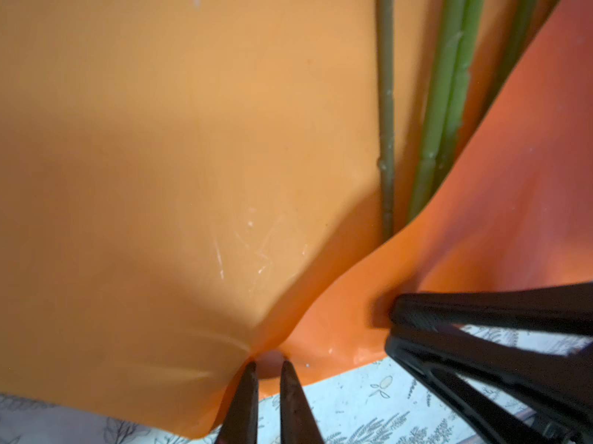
**Estimate how far from the lens the surface at (392,175) is. (in mm) Answer in JSON.**
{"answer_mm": 93}

**How far back from the lens is the surface at (318,212), in mm? Answer in JSON.**
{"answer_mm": 85}

**how about the surface at (54,369), is it farther than 40 millimetres from the camera
Answer in JSON.**
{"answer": true}

**Depth of the surface at (335,386) from the viewer, in mm? Answer in JSON.**
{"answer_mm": 119}

**What is the distance between the camera and the surface at (283,424), in mm? Answer in JSON.**
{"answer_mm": 73}

**distance camera the surface at (354,229)
(in mm) Answer in JSON.**
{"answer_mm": 95}

**How far would I have to move to get from the surface at (318,212) to the surface at (335,386) in a straight line, in mm? Answer in JSON.**
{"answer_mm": 85}

